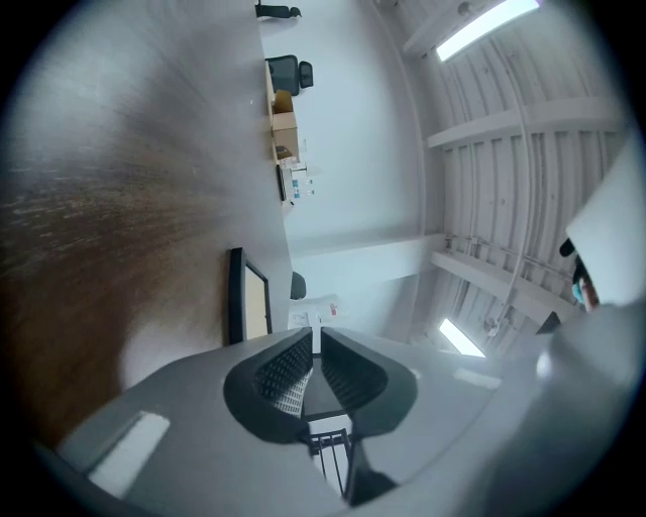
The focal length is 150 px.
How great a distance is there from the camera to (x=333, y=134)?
1.30 m

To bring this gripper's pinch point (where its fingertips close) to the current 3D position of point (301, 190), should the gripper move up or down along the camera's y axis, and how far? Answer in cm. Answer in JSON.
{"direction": "up", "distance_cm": 52.2}

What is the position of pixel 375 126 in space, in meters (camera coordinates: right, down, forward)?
(0.590, -1.407, 1.295)

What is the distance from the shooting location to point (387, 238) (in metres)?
1.77

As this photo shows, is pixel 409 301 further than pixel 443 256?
Yes

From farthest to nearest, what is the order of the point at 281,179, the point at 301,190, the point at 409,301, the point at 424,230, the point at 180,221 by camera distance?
the point at 409,301, the point at 424,230, the point at 301,190, the point at 281,179, the point at 180,221

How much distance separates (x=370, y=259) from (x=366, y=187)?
782 millimetres

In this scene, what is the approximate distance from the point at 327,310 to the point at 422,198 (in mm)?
1809

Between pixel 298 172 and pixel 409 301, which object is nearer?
pixel 298 172

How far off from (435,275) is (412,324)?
3.240ft

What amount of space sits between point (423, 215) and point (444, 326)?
1342mm

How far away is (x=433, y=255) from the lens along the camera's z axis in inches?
64.60

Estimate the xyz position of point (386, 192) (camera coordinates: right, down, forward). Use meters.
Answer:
(0.731, -0.732, 1.569)

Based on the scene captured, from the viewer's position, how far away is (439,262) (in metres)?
1.53

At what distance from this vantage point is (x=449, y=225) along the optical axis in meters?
1.61

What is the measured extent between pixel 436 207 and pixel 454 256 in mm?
670

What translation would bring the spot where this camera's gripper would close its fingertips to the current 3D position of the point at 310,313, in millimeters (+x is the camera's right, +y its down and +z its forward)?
(-134, 608, 1616)

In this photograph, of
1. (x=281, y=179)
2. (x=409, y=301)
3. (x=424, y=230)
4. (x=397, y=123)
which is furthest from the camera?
(x=409, y=301)

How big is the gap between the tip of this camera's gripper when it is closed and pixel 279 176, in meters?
0.75

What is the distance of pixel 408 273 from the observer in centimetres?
172.4

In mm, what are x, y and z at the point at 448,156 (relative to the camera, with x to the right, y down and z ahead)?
(1569, -1248, 1344)

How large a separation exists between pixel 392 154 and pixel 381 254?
1.14 meters

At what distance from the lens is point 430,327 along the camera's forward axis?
2.24m

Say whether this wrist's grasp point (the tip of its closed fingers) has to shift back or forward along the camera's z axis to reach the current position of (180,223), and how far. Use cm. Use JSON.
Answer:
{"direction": "back", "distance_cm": 4.3}

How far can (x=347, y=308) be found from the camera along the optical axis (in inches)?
73.67

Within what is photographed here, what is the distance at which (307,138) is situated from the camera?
50.52 inches

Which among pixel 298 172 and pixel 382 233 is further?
pixel 382 233
